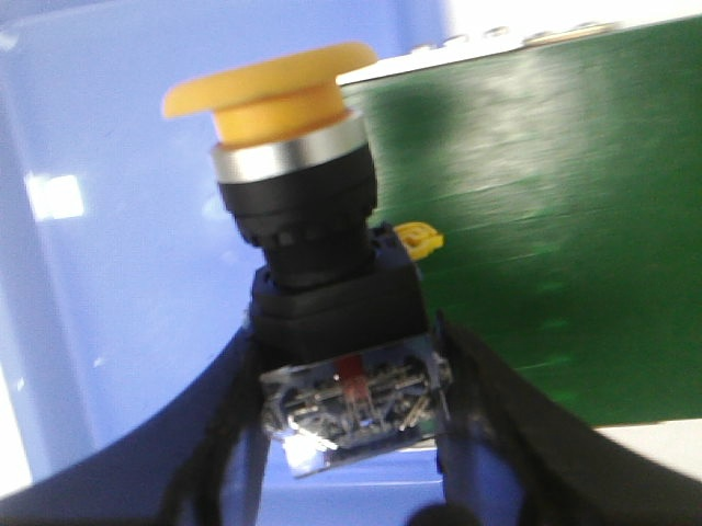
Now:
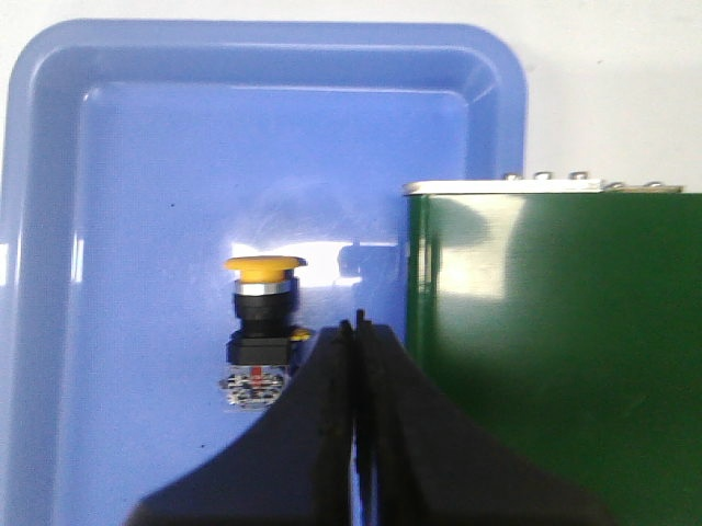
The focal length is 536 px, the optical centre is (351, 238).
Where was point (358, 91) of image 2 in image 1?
out of view
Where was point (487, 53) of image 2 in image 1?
out of view
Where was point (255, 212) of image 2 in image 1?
hidden
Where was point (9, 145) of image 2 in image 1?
out of view
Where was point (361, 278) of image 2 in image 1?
hidden
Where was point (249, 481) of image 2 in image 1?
on the gripper
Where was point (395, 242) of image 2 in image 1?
hidden
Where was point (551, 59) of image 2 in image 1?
out of view
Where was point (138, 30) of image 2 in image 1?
out of view
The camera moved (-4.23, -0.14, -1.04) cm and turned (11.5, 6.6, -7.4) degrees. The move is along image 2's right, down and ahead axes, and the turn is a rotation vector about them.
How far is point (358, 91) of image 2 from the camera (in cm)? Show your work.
Match in image 1: out of view, so can't triangulate
Estimated depth ≈ 28.2 cm
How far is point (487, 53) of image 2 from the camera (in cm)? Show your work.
Match in image 1: out of view, so can't triangulate
Estimated depth ≈ 25.3 cm
